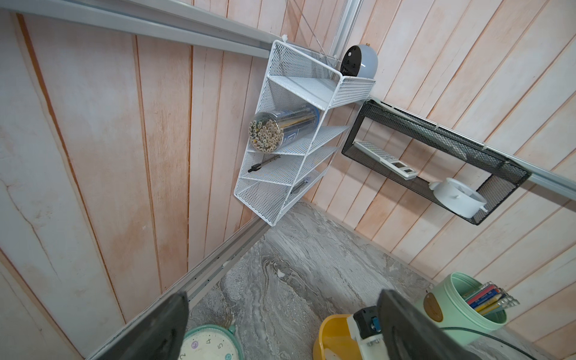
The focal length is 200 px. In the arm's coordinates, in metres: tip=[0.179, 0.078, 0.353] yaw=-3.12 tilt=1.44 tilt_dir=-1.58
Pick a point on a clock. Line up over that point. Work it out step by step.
Clock: at (211, 341)
Where the gripper would land: below the picture
Offset right in the picture ≈ -0.037 m
Offset up in the picture ≈ 0.087 m
Picture right, in the arm's axes = (cos(yaw), sin(yaw)) = (cos(-3.12), sin(-3.12)) = (-1.000, -0.022)
Picture up, in the arm's axes = (-sin(yaw), cos(yaw)) = (0.022, -1.000)
Move = offset right × picture right + offset up × picture up = -0.037 × (-1.000, -0.022) + 0.087 × (0.022, -1.000) = (0.039, -0.086) m
Goal = tip + move = (0.179, 0.078) + (0.039, -0.086) = (0.218, -0.008) m
Distance to move = √(0.039² + (-0.086)²) = 0.094 m
Lined up already (within 0.02 m)? 0.094 ≥ 0.02, so no
